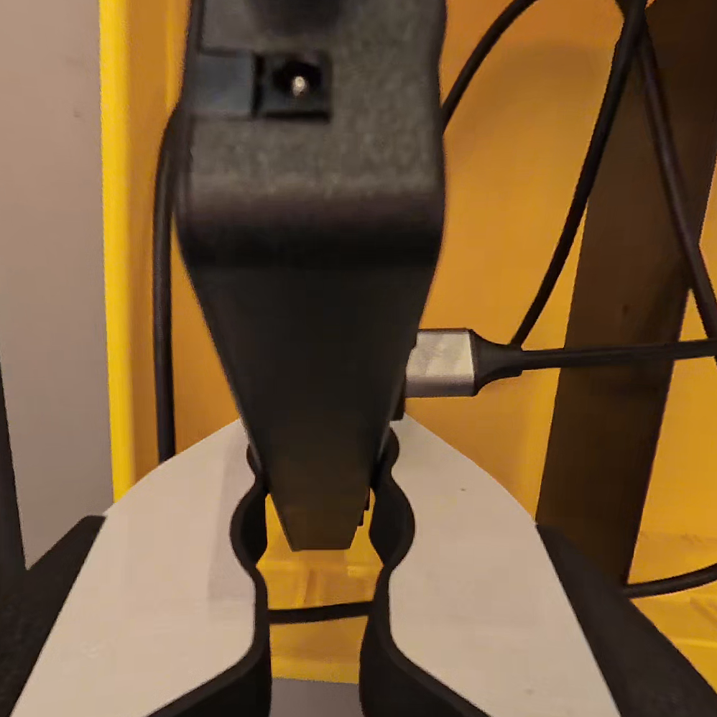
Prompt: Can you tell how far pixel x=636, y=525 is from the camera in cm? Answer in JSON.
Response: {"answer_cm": 16.7}

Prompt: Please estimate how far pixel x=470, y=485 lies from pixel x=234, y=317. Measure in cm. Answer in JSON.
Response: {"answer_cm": 6.3}

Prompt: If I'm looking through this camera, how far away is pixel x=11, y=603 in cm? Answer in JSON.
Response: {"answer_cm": 7.0}

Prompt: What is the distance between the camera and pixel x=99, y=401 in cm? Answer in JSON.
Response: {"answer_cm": 24.4}

